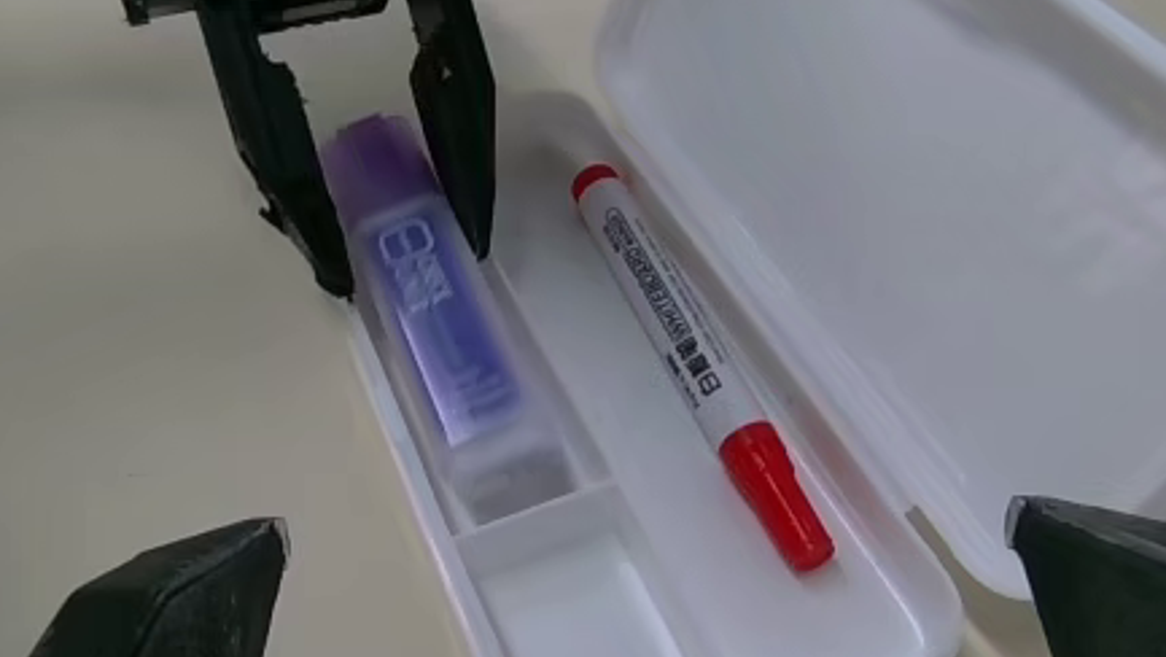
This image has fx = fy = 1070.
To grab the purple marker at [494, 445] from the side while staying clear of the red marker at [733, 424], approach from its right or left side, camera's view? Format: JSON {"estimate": "left"}
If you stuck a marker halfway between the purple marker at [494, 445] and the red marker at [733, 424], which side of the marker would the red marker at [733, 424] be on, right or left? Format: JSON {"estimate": "right"}
